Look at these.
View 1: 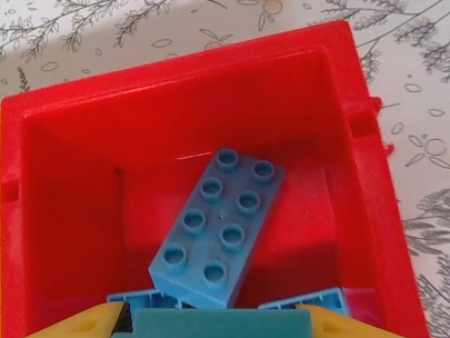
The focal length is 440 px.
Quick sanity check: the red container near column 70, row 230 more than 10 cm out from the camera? Yes.
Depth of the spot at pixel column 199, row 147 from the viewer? Somewhere near 19.2 cm.
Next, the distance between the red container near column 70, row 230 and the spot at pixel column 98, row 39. 12.6 cm
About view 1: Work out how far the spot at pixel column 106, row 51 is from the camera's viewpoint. About 23.7 cm from the camera.
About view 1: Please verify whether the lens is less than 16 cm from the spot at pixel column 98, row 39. No.
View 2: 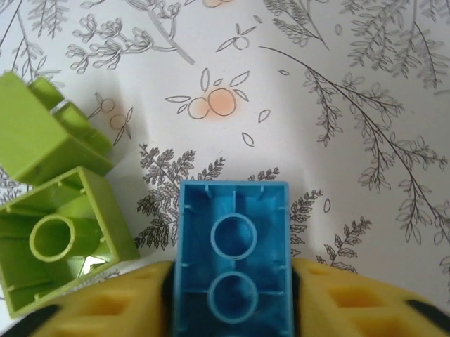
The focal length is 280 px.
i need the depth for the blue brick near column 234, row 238 That's 8.5 cm.
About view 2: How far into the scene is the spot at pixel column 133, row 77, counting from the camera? I'd estimate 11.8 cm.
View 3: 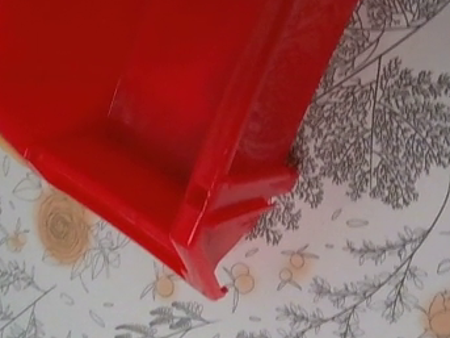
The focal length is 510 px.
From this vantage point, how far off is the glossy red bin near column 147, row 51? Roughly 26.1 cm from the viewpoint.
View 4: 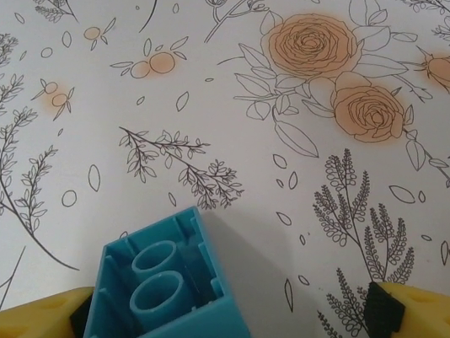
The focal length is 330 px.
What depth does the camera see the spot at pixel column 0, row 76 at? About 15.2 cm.
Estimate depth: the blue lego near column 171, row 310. It's 7.0 cm away.
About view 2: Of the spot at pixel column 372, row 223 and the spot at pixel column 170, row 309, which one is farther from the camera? The spot at pixel column 372, row 223 is deeper.
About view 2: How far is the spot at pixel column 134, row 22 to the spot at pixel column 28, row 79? About 5.3 cm, straight-line.
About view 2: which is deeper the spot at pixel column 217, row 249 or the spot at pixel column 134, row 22 The spot at pixel column 134, row 22.
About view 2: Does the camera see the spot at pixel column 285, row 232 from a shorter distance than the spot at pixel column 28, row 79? Yes.
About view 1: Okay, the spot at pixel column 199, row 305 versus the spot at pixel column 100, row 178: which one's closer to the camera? The spot at pixel column 199, row 305, it seems.
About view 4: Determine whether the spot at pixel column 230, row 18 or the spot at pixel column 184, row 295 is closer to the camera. The spot at pixel column 184, row 295, by the look of it.
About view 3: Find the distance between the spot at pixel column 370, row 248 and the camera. That's 21.2 cm.
